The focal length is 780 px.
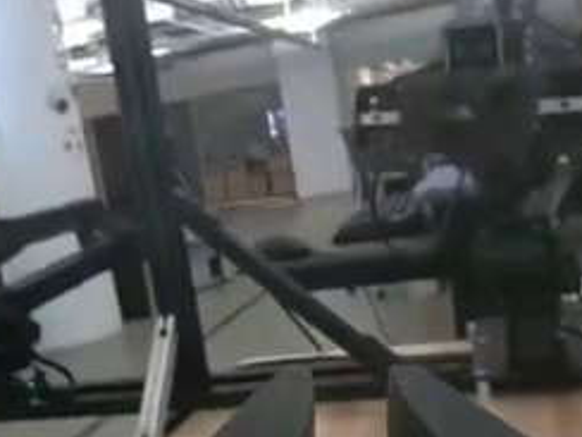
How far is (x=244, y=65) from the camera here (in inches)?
193.26

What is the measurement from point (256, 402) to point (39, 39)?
14.333ft

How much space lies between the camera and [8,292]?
90.1cm

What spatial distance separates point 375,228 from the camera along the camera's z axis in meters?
1.340

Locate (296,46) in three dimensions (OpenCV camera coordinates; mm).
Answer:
(35, -1060, 4889)

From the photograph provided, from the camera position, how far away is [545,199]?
723 mm

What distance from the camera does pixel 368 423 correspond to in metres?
0.714

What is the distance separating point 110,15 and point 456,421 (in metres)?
0.765

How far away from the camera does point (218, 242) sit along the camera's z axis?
31.72 inches

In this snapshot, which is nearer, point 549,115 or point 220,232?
point 549,115

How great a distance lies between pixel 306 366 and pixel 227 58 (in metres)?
4.260

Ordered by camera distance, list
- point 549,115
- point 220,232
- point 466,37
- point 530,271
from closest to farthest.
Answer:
point 549,115 → point 466,37 → point 530,271 → point 220,232

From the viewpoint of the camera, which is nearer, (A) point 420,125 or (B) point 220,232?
(A) point 420,125

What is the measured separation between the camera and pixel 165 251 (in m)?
0.808

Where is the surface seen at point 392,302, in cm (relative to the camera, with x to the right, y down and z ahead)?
(16.4, 13.6, 125.9)

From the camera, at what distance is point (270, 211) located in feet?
16.217

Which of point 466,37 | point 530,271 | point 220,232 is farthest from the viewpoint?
point 220,232

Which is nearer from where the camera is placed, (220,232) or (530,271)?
(530,271)

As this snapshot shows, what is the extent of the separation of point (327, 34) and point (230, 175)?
110.2 cm

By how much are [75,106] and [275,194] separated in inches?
52.96

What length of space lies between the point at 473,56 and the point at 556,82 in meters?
0.071

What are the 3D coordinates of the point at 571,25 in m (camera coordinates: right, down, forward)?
(0.568, -0.390, 1.605)

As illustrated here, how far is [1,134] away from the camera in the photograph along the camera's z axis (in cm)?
408.3
